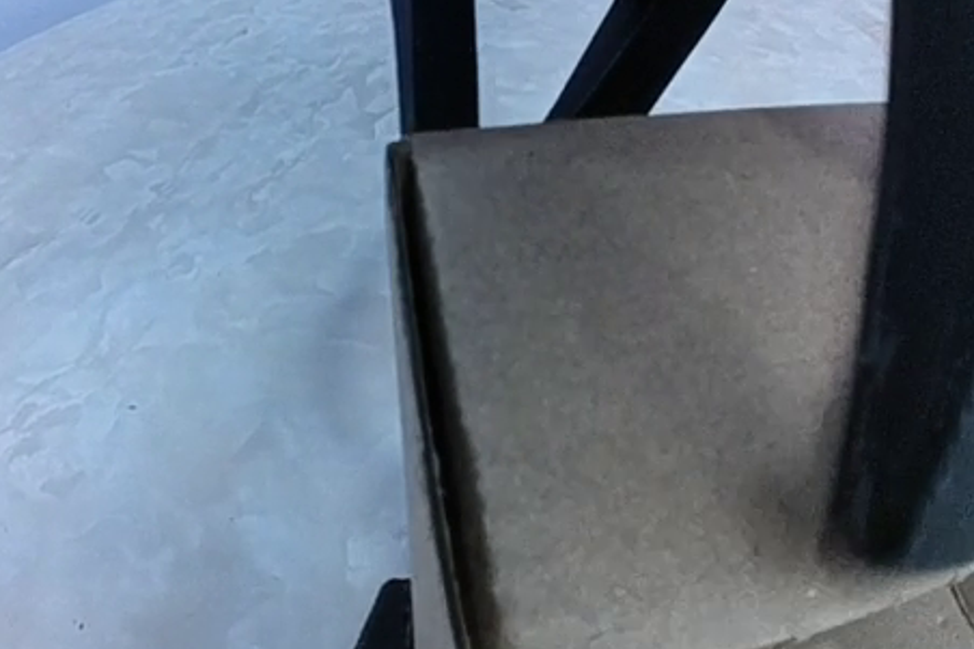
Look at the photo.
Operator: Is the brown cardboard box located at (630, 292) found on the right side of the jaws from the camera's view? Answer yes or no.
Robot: Yes
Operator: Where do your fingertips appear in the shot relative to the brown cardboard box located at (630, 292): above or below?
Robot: Below
